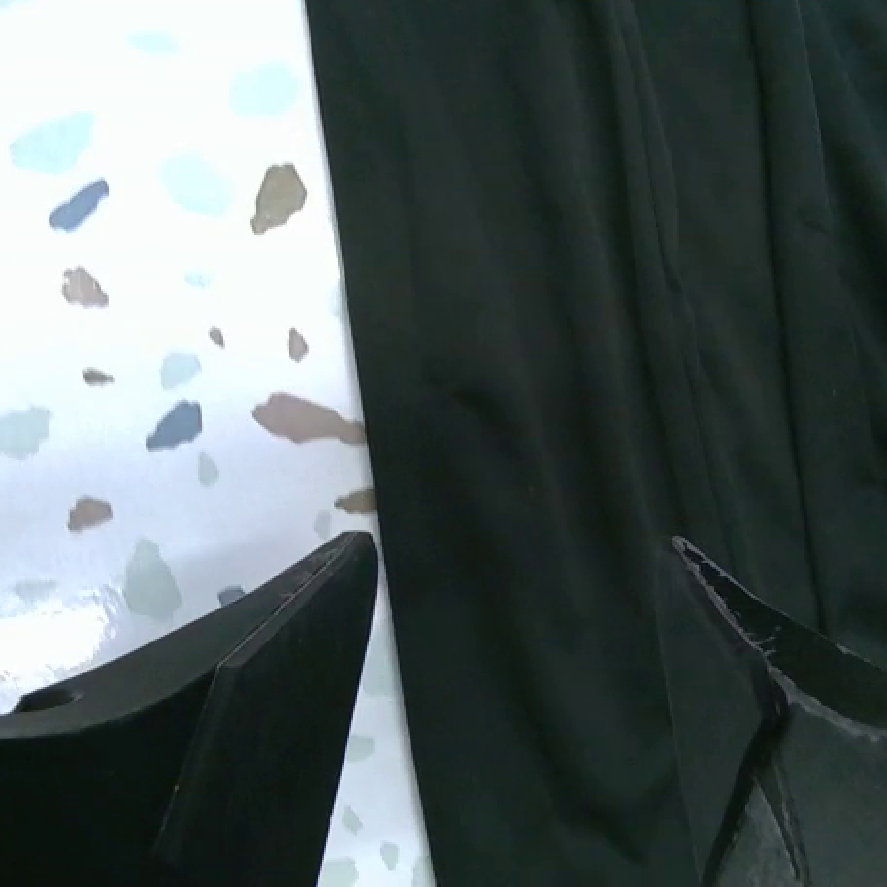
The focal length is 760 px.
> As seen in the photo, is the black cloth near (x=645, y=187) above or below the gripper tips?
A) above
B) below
A
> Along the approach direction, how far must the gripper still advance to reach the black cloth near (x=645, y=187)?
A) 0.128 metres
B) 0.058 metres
A
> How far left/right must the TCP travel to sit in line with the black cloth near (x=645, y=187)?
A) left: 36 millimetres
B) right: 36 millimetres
B
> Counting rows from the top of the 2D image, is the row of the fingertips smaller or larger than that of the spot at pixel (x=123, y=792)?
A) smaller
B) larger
A
